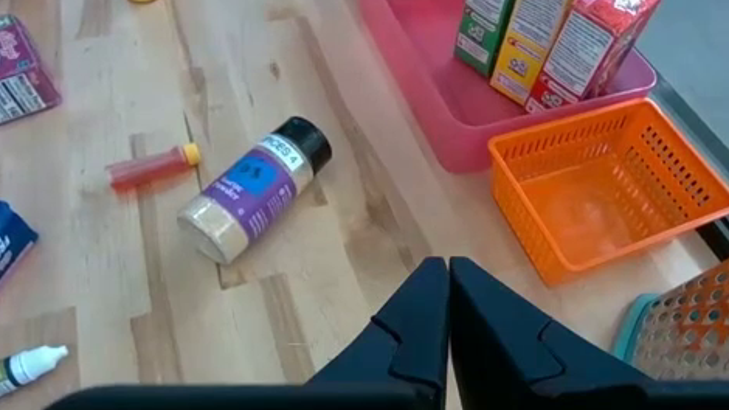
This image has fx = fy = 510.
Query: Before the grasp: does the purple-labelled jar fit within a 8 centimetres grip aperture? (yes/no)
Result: Yes
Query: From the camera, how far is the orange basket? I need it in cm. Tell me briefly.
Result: 41 centimetres from the camera.
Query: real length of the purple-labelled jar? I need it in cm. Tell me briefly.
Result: Estimated 12 centimetres.
